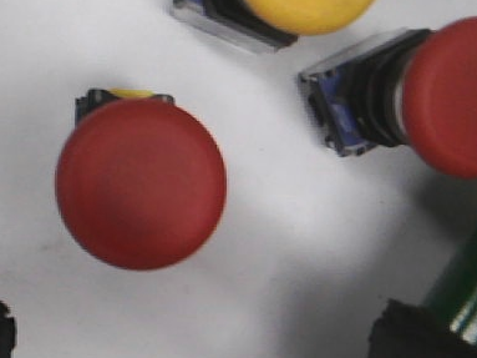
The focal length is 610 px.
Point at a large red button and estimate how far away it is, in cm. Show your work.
Pixel: (140, 175)
Edges: (55, 184), (226, 184)
Size in the image = 226 - 55 = 171 px
Actual size ≈ 3.8 cm
Distance from the camera = focal length · actual size / size in the image = 610 · 3.8 / 171 = 13.6 cm
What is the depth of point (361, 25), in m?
0.220
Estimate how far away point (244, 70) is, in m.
0.213
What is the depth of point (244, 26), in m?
0.180
